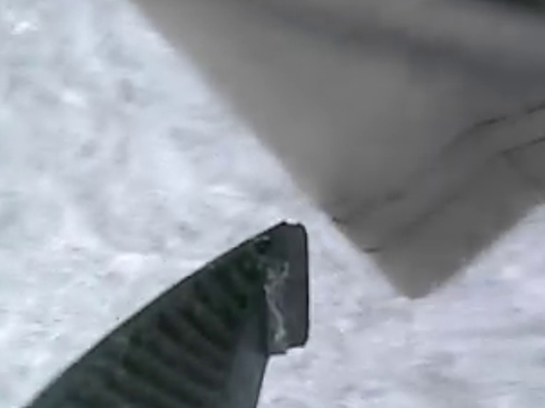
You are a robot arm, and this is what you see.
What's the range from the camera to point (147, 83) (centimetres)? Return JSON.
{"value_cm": 15.7}
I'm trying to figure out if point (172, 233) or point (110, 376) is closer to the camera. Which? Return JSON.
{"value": "point (110, 376)"}
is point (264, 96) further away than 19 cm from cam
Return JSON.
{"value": false}
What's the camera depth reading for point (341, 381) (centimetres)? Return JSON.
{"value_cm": 20.0}
